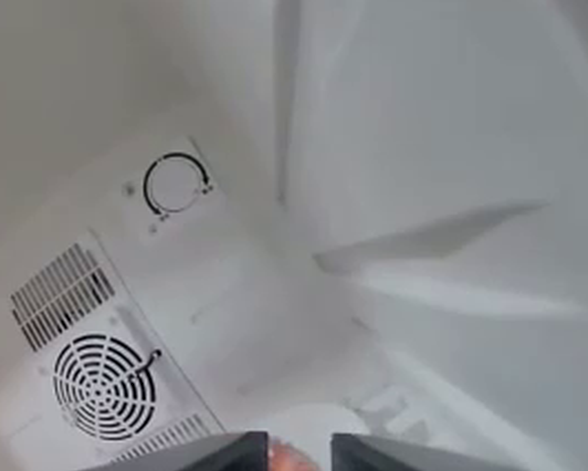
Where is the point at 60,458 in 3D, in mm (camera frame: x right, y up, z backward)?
(-190, -175, -204)

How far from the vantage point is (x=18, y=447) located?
0.662 feet

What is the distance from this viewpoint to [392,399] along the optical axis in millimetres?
215

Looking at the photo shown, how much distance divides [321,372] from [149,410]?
0.125 meters

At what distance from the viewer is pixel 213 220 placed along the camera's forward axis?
22.0cm

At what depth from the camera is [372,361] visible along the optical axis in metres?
0.215

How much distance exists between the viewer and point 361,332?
214 millimetres

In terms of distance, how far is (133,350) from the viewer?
0.208 m

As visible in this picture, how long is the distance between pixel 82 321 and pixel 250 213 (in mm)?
143

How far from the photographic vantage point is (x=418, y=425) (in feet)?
0.699

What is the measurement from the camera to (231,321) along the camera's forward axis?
0.216 meters

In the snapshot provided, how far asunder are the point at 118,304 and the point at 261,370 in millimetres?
110

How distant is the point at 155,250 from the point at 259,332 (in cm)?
8.9

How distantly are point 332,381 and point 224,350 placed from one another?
77mm

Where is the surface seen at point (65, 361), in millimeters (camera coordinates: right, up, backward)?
(-168, -88, -207)

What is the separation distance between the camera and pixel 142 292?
215 mm

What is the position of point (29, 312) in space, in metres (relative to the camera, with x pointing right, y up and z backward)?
(-0.198, -0.054, -0.209)

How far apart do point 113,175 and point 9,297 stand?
0.126m
